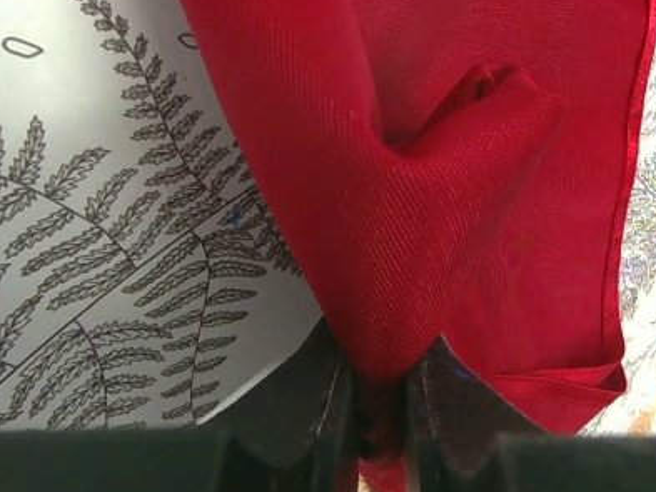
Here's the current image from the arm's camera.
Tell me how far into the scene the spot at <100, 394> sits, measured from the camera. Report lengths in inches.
The camera is 4.9 inches from the spot at <100, 394>.

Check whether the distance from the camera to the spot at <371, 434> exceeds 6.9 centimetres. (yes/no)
Yes

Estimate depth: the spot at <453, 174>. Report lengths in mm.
Roughly 94 millimetres.

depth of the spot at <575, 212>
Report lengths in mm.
It's roughly 212 millimetres from the lens.

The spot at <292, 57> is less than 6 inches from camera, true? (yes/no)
Yes

